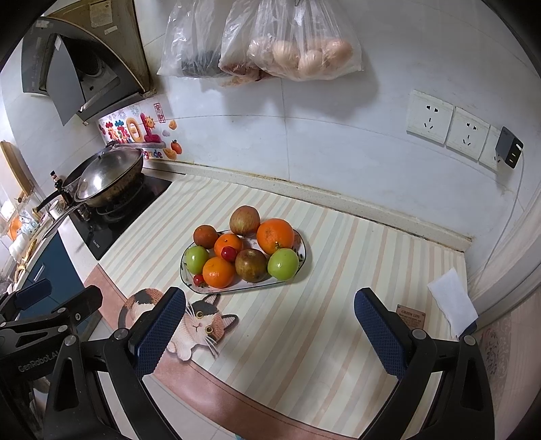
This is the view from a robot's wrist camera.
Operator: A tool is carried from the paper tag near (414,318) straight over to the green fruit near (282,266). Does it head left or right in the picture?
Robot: left
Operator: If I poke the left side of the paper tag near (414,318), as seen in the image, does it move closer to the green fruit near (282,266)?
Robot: no
